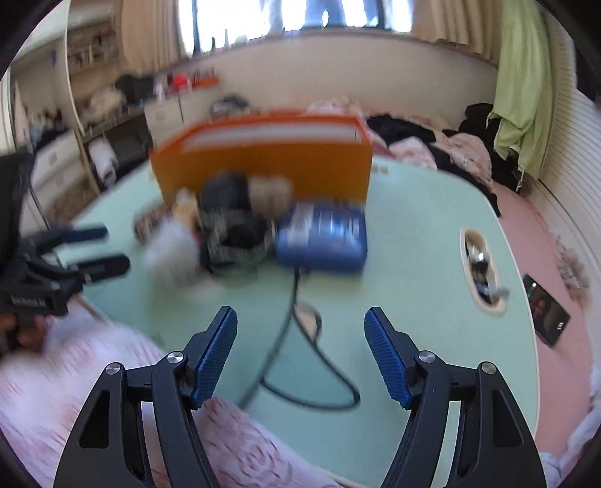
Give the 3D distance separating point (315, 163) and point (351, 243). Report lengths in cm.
~8.8 cm.
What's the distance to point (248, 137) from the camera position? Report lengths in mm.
~298 mm.
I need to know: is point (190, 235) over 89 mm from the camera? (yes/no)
Yes.
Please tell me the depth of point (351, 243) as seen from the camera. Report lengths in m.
~0.158 m.
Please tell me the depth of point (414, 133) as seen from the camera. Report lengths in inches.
~26.1 in.
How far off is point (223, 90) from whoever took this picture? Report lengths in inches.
~49.4 in.
